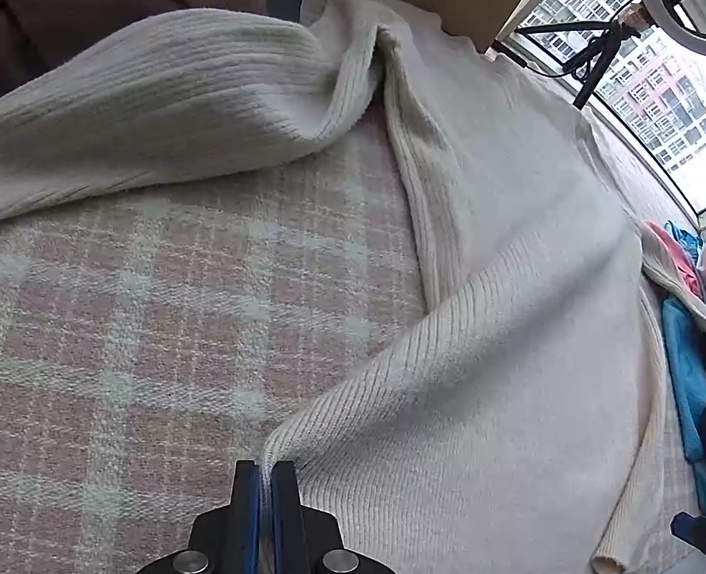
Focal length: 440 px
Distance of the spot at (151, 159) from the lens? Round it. Around 7 inches.
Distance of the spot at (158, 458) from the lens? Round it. Around 5 inches.
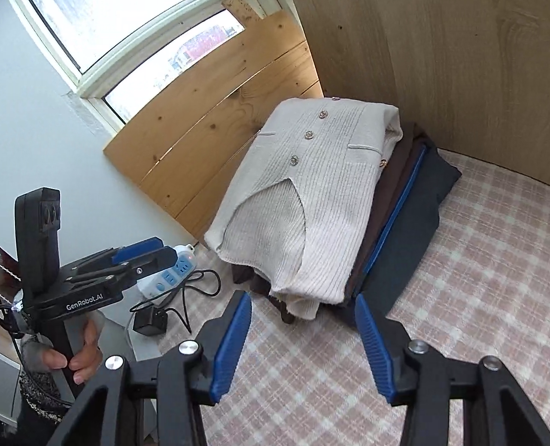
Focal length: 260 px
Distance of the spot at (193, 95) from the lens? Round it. Around 16 inches.
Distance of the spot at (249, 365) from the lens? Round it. Around 13 inches.
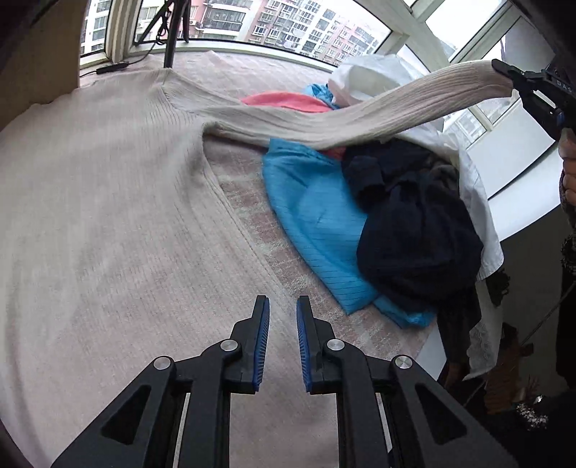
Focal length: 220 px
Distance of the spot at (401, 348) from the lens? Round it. Around 8 inches.
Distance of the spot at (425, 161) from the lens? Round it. Around 10 inches.
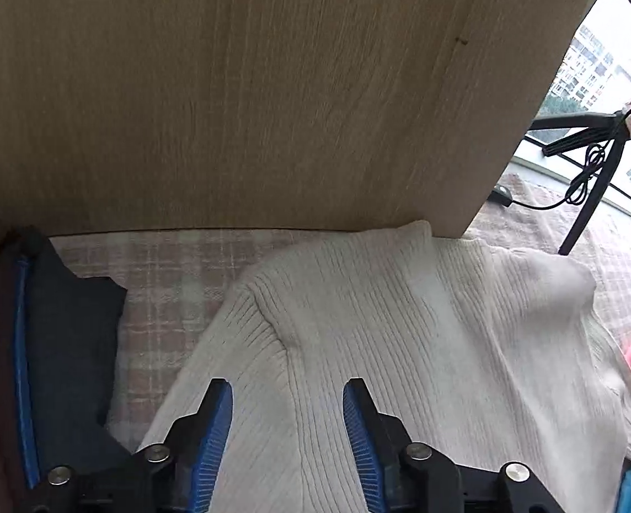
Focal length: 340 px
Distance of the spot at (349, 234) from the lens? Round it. Around 9 inches.
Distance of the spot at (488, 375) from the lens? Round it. Around 9 inches.
